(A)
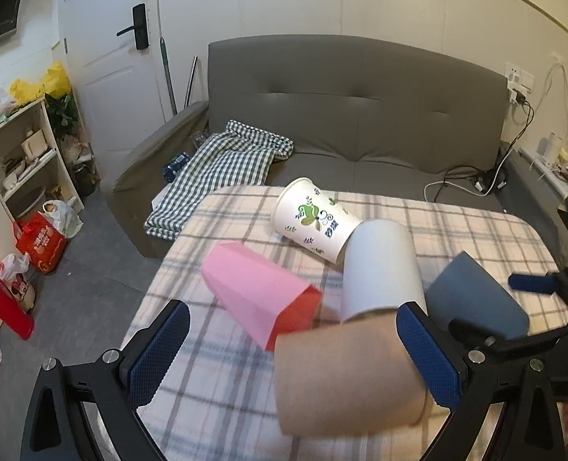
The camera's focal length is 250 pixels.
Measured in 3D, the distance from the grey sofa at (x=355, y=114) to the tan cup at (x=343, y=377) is 0.850m.
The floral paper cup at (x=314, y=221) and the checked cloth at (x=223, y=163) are 0.571m apart.
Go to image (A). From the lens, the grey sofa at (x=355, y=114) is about 0.784m away.
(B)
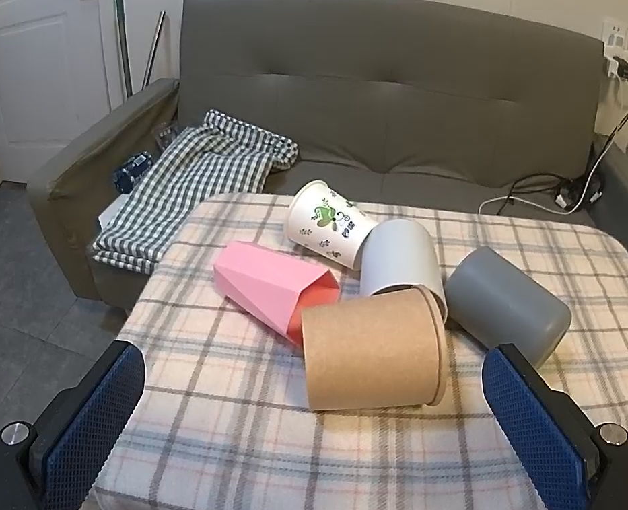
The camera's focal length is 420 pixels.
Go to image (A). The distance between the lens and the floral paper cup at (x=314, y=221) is 0.243m.
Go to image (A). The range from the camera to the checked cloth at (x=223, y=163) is 0.736m.
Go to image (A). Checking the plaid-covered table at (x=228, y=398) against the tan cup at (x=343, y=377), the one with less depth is the tan cup.
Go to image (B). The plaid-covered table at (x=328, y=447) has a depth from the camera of 0.264m.
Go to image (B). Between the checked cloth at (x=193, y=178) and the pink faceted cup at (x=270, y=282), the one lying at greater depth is the checked cloth.
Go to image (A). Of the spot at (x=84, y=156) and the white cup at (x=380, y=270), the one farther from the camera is the spot at (x=84, y=156).
